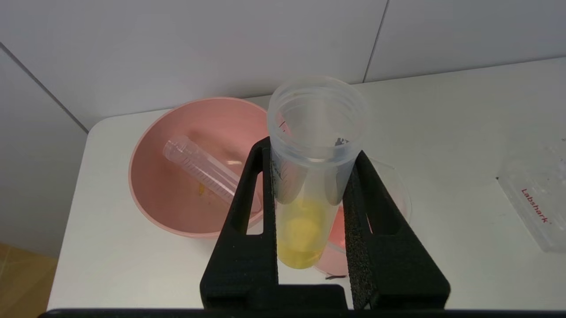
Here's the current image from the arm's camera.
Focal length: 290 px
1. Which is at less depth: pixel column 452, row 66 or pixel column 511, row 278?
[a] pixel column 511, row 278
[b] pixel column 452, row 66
[a] pixel column 511, row 278
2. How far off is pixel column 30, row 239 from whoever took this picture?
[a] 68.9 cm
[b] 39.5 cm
[a] 68.9 cm
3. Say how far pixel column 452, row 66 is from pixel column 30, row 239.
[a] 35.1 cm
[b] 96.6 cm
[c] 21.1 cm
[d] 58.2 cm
[b] 96.6 cm
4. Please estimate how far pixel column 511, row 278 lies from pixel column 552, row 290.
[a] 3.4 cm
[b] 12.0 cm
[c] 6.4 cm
[a] 3.4 cm
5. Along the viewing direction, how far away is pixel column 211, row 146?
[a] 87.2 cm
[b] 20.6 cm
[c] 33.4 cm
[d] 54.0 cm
[c] 33.4 cm
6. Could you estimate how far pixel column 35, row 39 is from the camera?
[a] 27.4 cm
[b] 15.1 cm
[a] 27.4 cm
